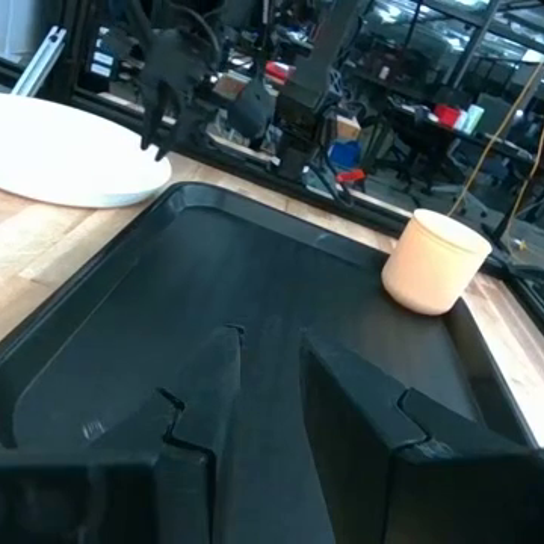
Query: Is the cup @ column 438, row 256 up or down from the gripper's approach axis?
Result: Down.
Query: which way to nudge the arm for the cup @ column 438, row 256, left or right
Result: Right.
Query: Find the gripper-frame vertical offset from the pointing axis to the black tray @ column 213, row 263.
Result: Down 9.9 cm.
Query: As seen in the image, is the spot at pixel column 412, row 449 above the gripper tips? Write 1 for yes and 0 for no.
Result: 0.
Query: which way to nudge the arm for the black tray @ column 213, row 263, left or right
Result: Left.
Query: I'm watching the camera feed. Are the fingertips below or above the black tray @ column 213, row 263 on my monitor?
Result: Below.
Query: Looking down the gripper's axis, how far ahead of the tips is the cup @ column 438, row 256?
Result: 37.3 cm.
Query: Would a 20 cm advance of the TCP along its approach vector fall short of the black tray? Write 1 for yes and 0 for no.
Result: 1
